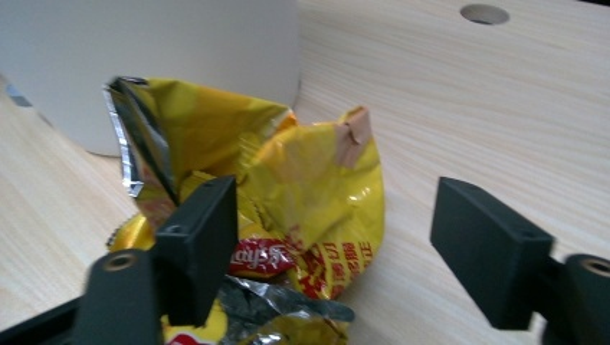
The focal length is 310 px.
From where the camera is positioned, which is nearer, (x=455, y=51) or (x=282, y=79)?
(x=282, y=79)

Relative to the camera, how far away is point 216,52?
169 millimetres

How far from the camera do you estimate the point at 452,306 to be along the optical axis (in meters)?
0.151

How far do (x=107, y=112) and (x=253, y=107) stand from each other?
0.106 metres

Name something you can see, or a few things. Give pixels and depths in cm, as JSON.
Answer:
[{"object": "crumpled yellow snack bag", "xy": [288, 194], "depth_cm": 12.0}]

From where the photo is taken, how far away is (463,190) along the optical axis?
85 mm

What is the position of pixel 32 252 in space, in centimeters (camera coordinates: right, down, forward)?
(-15.5, 4.6, 17.7)

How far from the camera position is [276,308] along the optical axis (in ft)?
0.324

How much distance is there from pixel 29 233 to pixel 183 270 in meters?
0.184

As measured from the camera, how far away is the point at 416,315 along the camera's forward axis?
0.149m

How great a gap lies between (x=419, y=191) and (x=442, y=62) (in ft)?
0.487

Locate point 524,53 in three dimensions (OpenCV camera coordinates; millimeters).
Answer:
(200, -108, 283)

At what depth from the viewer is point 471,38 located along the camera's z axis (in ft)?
0.993

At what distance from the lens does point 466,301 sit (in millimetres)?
152

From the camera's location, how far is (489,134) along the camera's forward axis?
0.723ft

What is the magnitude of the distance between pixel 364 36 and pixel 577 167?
0.209 m

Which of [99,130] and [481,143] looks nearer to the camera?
[99,130]
